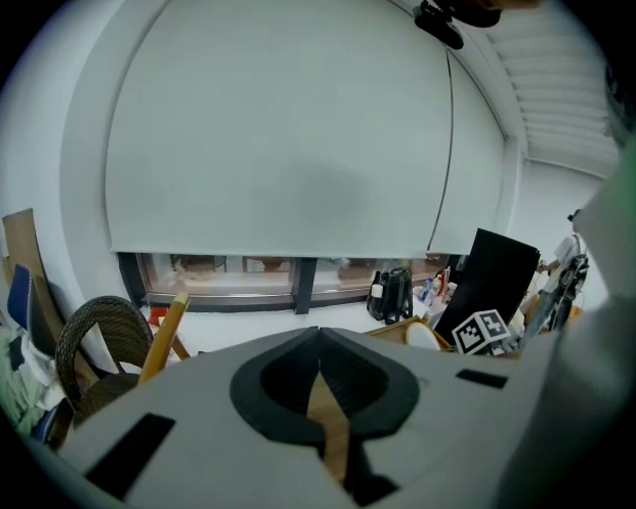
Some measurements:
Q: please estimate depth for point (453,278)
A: 1265 mm.
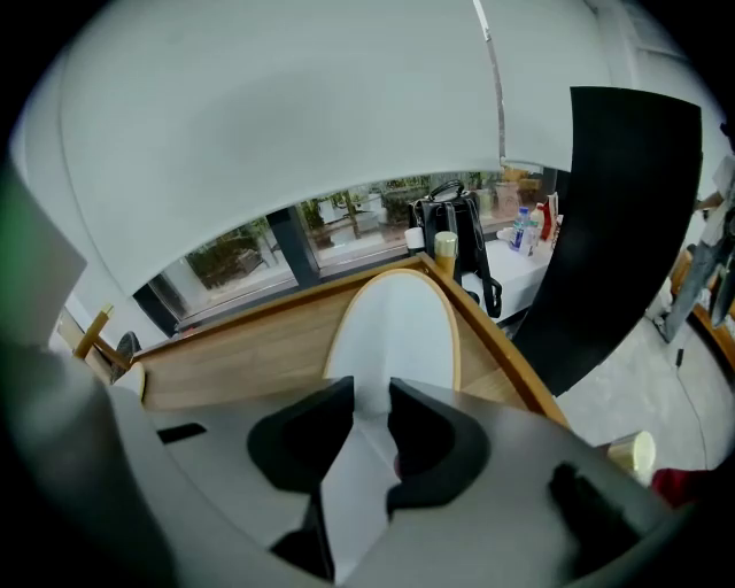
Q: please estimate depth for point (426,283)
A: 156 mm.
